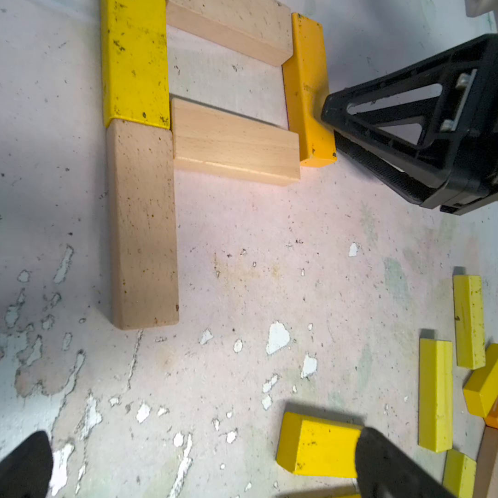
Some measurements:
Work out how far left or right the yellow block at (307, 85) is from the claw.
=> right by 6.8 centimeters
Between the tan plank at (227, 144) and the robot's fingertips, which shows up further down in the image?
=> the robot's fingertips
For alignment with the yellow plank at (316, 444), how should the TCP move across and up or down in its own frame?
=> right by 6.9 centimeters, down by 9.3 centimeters
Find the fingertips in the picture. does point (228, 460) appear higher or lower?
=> lower
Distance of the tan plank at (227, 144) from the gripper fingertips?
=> 13.0 centimeters
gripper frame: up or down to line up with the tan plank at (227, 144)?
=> up
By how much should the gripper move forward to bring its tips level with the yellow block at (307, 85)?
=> 16.6 centimeters
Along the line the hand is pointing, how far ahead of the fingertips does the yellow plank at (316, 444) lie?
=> 5.9 centimeters
